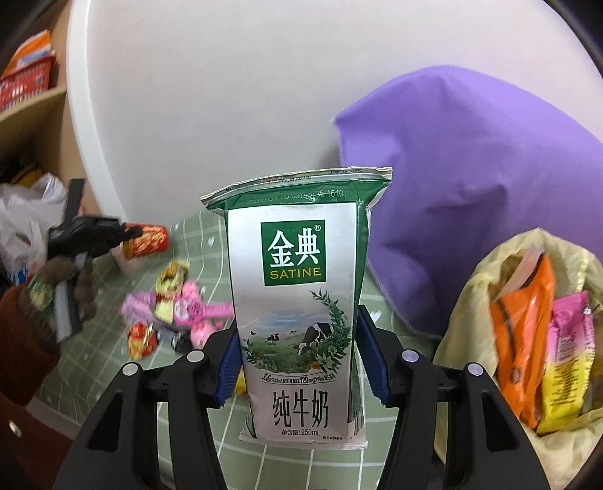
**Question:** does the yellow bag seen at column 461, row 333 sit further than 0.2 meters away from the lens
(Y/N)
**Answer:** N

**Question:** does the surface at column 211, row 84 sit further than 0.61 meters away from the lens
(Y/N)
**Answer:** N

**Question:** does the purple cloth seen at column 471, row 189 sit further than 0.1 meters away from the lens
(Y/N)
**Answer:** Y

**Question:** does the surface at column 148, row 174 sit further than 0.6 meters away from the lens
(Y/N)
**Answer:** N

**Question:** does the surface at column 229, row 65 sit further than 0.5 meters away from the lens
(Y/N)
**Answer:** N

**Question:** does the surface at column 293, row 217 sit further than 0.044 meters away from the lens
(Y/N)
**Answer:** Y

